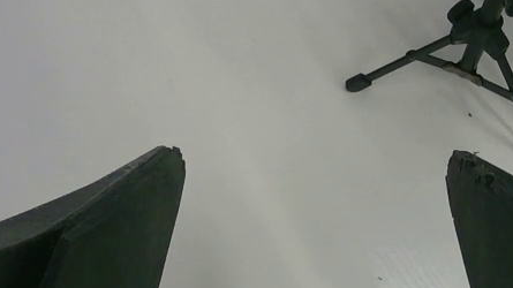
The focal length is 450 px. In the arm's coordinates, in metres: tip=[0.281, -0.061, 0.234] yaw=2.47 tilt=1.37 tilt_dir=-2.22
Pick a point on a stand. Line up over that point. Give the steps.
Stand: at (477, 28)
Where the gripper would land: (343, 261)
Gap right in the picture ≈ 0.105 m
Gap up in the picture ≈ 0.147 m
Picture right, in the arm's axes = (cos(yaw), sin(yaw)) = (cos(2.47), sin(2.47)) = (-0.783, 0.622)
Picture up, in the arm's axes = (-sin(yaw), cos(yaw)) = (-0.622, -0.783)
Move = gap right * picture right + gap up * picture up = 0.105 * (-0.783, 0.622) + 0.147 * (-0.622, -0.783) = (-0.174, -0.050) m
New position = tip + move = (0.281, -0.061) + (-0.174, -0.050) = (0.107, -0.111) m
Distance to move = sqrt((-0.174)^2 + (-0.050)^2) = 0.181 m
Lined up already (within 0.02 m)? 0.181 >= 0.02, so no
